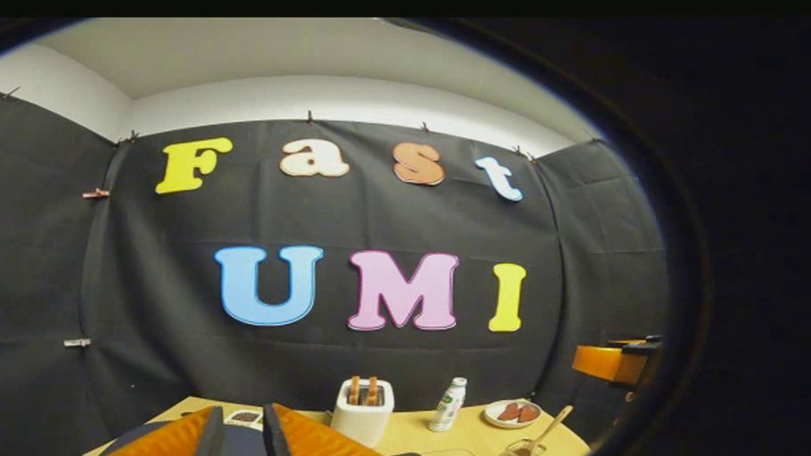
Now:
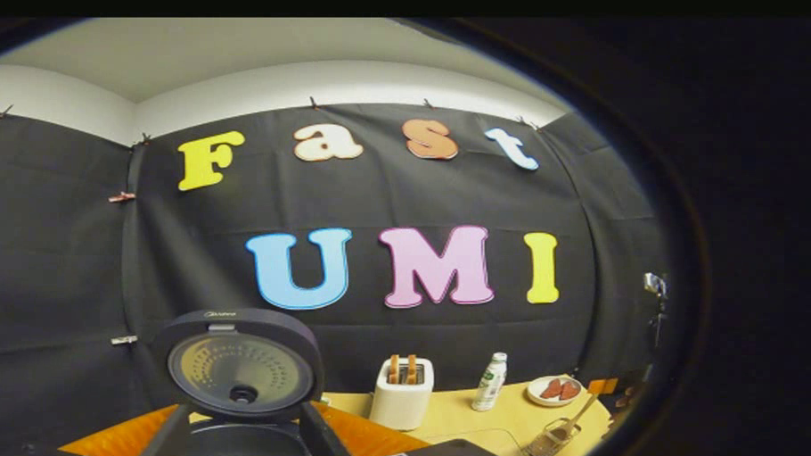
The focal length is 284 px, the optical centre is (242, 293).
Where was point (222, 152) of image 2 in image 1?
[207, 157]
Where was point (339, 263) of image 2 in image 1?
[307, 282]
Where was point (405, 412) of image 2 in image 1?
[364, 433]
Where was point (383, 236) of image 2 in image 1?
[354, 257]
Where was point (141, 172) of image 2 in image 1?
[120, 170]
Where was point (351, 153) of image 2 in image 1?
[336, 171]
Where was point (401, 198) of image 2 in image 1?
[378, 221]
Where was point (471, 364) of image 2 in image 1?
[427, 387]
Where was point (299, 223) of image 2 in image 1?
[271, 238]
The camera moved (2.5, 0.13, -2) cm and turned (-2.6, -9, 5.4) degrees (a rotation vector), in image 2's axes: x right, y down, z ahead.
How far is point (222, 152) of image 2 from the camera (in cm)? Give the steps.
In image 1: (207, 157)
Lens distortion: too large to triangulate
Depth by eye ≈ 93.5 cm
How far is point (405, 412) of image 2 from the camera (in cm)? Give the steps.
In image 1: (364, 433)
Lens distortion: too large to triangulate
Depth by eye ≈ 49.4 cm
